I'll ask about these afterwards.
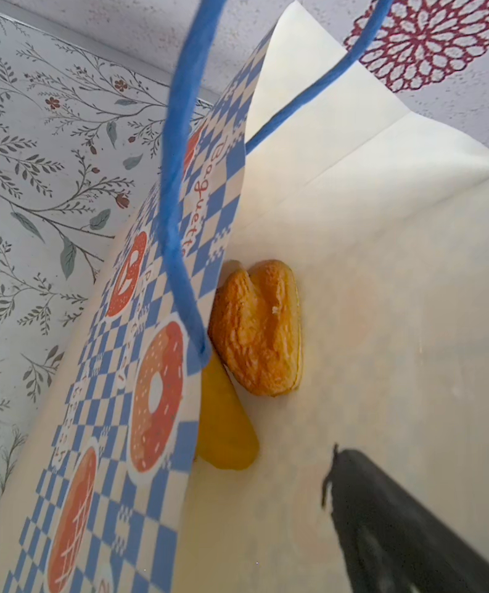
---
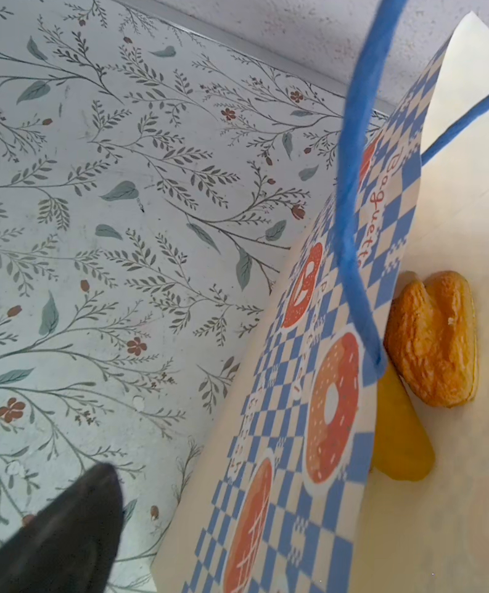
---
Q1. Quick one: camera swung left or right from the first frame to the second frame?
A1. left

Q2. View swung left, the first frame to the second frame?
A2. yes

